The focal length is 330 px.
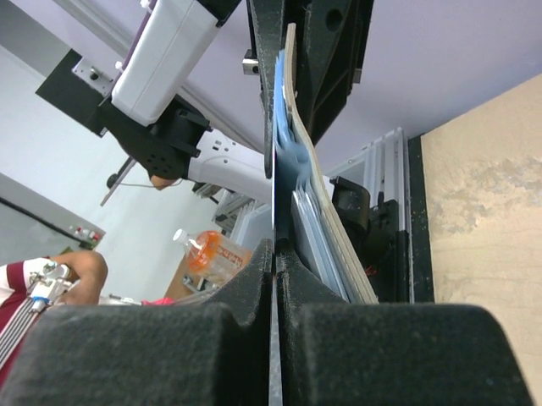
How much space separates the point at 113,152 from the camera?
2.84 m

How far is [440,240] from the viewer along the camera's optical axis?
0.48 meters

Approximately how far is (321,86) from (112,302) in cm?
104.8

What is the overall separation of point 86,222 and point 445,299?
278.0 centimetres

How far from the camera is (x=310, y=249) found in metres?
0.12

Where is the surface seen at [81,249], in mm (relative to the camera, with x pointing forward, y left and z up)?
(2556, 1512, -323)

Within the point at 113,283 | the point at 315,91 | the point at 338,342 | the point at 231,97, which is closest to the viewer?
the point at 338,342

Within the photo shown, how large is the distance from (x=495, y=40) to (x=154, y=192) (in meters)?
2.84

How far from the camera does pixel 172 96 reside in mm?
367

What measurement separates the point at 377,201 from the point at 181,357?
63.3 cm

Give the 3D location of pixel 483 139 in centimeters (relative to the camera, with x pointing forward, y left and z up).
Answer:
(52.7, -33.2, 11.0)

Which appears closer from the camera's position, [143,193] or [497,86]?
[497,86]

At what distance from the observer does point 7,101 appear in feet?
8.13

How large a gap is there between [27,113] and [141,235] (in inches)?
49.99

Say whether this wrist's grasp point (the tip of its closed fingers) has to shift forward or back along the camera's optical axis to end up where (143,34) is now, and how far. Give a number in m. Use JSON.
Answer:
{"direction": "forward", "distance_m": 0.160}

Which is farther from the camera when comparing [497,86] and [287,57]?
[497,86]

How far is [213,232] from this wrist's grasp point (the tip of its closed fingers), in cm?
64.6

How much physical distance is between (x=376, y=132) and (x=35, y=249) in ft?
8.68

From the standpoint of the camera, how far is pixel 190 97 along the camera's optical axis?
2.401 ft

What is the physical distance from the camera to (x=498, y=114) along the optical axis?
533 mm

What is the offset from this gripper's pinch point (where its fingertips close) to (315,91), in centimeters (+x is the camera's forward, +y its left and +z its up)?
(2.0, -2.1, 7.5)

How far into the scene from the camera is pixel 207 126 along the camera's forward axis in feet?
1.47

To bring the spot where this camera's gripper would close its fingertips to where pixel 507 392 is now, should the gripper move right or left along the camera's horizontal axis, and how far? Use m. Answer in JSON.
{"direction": "right", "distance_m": 0.022}

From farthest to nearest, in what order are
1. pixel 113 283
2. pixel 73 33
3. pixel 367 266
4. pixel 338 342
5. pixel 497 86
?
pixel 113 283, pixel 73 33, pixel 497 86, pixel 367 266, pixel 338 342

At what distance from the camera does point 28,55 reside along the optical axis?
261.7 centimetres

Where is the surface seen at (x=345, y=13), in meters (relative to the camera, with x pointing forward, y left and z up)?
(0.160, -0.034, 0.094)

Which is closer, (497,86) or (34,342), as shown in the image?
(34,342)
